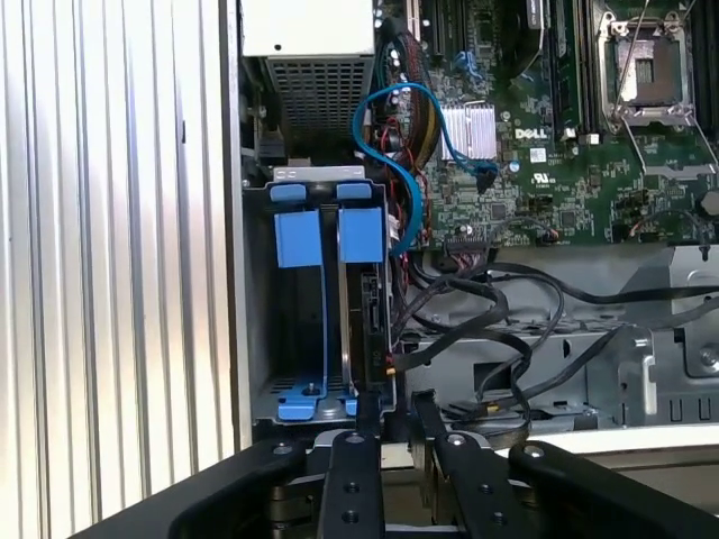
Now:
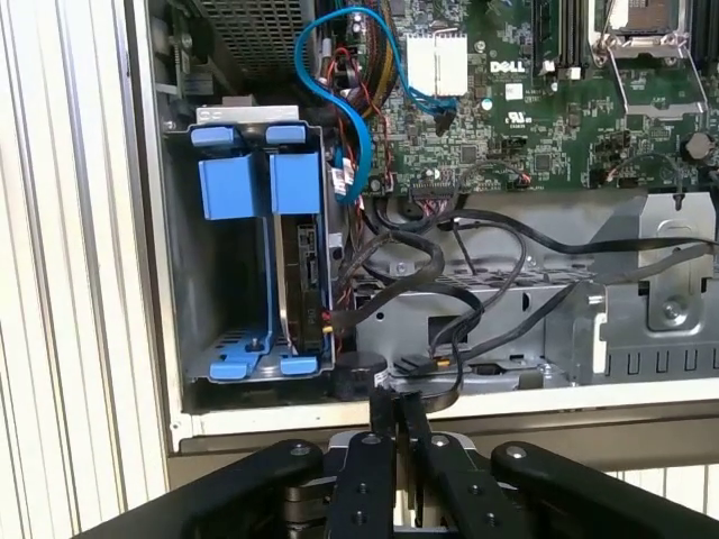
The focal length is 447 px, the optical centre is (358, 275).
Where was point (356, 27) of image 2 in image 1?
[395, 100]
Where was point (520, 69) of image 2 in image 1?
[543, 135]
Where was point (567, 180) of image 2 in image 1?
[592, 235]
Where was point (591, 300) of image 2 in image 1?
[638, 343]
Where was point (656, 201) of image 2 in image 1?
[684, 253]
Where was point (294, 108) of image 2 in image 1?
[361, 168]
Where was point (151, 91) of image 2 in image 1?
[239, 153]
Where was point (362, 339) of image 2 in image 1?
[410, 385]
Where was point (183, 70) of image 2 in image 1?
[259, 136]
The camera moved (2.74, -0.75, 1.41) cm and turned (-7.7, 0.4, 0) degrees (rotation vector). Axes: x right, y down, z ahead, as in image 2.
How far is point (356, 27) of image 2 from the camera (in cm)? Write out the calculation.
Same point in image 1: (395, 100)
Lens distortion: small
Without the rotation = (395, 100) rotated by (7.7, -0.4, 0) degrees = (394, 27)
Disparity in x = 394 - 356 = 38 px
Pixels from centre = 394 - 358 = 36 px
Depth = (focal length * move right - pixels from centre * move ahead) / disparity = (447 * 2.74 - 36 * 1.41) / 38 = (1224.78 - 50.76) / 38 = 1174.02 / 38 = 30.9 cm
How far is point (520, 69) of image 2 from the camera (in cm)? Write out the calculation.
Same point in image 1: (543, 135)
Lens distortion: small
Without the rotation = (543, 135) rotated by (7.7, -0.4, 0) degrees = (549, 66)
Disparity in x = 549 - 520 = 29 px
Pixels from centre = 549 - 358 = 191 px
Depth = (focal length * move right - pixels from centre * move ahead) / disparity = (447 * 2.74 - 191 * 1.41) / 29 = (1224.78 - 269.31) / 29 = 955.47 / 29 = 32.9 cm
